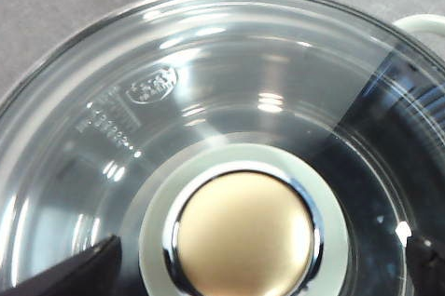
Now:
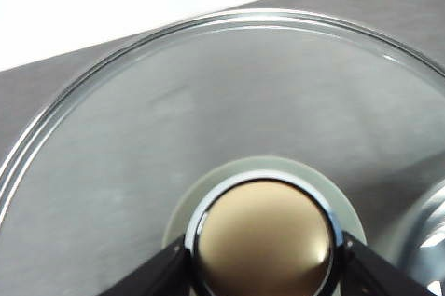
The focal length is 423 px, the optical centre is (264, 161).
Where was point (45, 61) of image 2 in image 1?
out of view
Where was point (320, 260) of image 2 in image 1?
moved
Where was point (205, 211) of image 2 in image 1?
moved
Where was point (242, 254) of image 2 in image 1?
moved
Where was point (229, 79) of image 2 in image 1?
out of view
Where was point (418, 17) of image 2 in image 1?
out of view
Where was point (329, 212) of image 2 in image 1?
moved
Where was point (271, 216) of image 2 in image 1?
moved
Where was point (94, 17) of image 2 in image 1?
out of view
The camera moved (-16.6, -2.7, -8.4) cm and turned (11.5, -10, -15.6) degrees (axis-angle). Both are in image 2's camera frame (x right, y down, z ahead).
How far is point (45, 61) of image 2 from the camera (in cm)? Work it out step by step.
Same point in image 1: out of view, so can't triangulate
Estimated depth: about 53.3 cm
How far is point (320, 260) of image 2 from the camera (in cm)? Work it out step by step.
Same point in image 1: it moved, so can't triangulate
Estimated depth: about 11.1 cm
